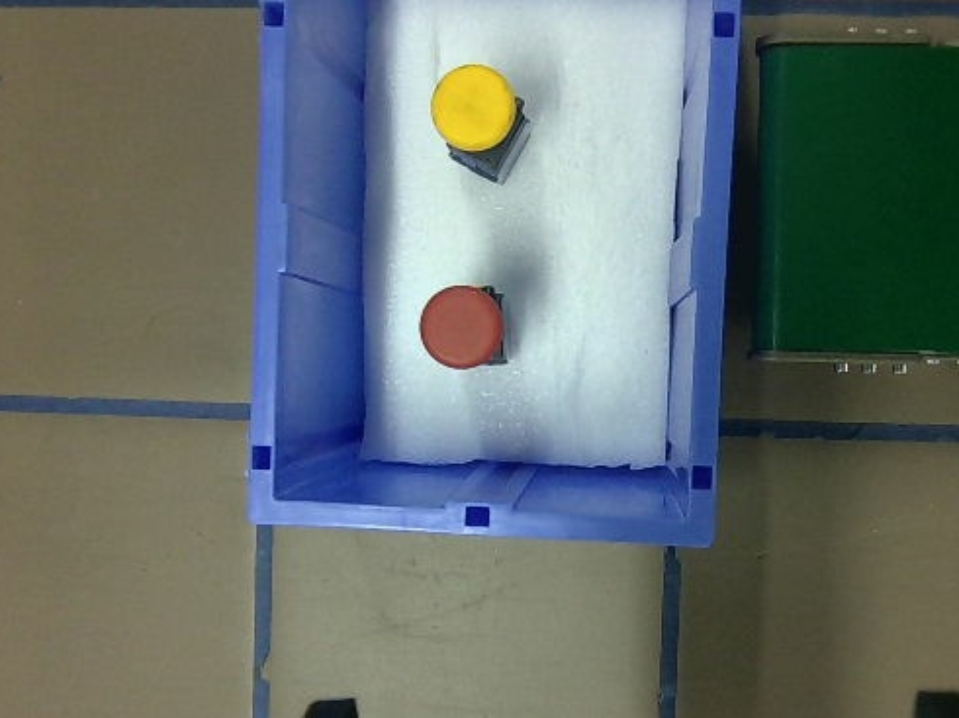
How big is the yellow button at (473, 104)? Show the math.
Physical size ≈ 3.9 cm
Endpoints: (473, 65), (473, 151)
Size in pixels = 151 − 65 = 86 px
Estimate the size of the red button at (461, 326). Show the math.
Physical size ≈ 3.8 cm
Endpoints: (461, 286), (461, 368)
Size in pixels = 368 − 286 = 82 px
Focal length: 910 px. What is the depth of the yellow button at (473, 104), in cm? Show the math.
Depth = focal length × physical size / size in pixels = 910 × 3.9 / 86 = 41.3 cm
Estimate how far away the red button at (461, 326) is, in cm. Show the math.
Depth = focal length × physical size / size in pixels = 910 × 3.8 / 82 = 42.2 cm
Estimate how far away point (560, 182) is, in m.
0.492
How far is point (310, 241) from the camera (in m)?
0.420
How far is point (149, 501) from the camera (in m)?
0.540
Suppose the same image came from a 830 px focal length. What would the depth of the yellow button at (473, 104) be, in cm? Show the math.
Depth = focal length × physical size / size in pixels = 830 × 3.9 / 86 = 37.6 cm
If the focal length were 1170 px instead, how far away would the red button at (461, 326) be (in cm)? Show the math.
Depth = focal length × physical size / size in pixels = 1170 × 3.8 / 82 = 54.2 cm
